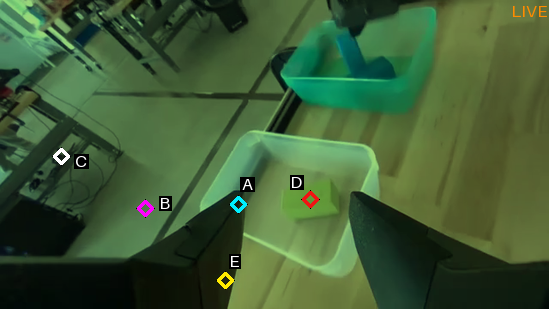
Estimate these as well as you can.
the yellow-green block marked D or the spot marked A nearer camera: spot marked A
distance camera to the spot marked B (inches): 77
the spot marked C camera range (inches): 104
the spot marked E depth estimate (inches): 3
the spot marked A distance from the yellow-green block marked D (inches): 9
